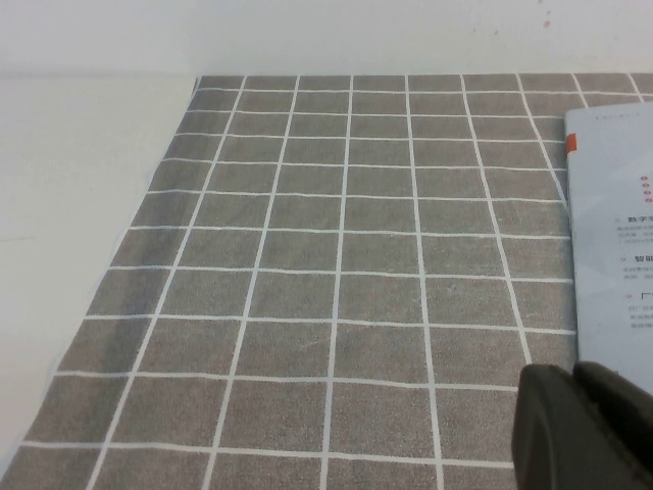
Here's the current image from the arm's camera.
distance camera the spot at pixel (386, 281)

37.6 cm

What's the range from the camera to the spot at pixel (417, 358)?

32.8 cm

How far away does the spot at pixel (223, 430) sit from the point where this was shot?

29.6 cm

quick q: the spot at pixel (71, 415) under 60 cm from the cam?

yes

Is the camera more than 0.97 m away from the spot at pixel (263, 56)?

no

